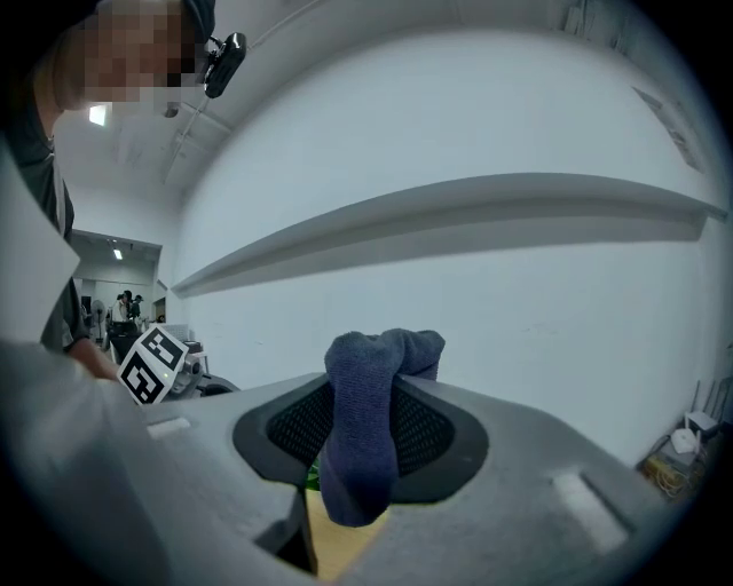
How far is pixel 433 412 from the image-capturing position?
0.197ft

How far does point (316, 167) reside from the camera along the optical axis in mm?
556

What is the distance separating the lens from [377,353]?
0.09 metres

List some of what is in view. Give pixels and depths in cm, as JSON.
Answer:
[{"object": "cloth", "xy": [370, 367], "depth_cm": 8.6}]

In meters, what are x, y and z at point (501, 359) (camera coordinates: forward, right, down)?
(0.426, 0.415, 0.217)

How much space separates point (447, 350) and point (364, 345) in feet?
1.67

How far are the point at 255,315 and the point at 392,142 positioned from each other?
1.03m

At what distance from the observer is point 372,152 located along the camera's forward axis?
1.528ft

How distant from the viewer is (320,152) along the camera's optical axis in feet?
1.84

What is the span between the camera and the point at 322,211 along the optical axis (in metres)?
0.52

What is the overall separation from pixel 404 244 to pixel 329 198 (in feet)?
0.96

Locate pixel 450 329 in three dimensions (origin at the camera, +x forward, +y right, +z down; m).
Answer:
(0.497, 0.266, 0.124)

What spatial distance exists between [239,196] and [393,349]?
1165mm

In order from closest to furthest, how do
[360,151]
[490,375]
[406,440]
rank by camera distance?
[406,440] → [490,375] → [360,151]

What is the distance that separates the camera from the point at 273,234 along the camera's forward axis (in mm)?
627

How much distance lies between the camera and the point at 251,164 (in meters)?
0.80

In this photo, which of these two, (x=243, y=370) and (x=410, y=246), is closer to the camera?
(x=410, y=246)

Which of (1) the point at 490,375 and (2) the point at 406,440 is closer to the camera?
(2) the point at 406,440
